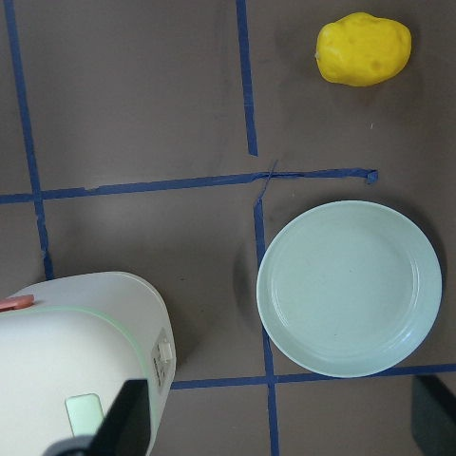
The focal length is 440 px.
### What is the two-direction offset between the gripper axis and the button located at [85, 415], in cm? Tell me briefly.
Just 13.3cm left and 9.8cm down.

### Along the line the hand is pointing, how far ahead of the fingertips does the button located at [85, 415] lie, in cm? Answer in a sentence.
I'd say 16.3cm.

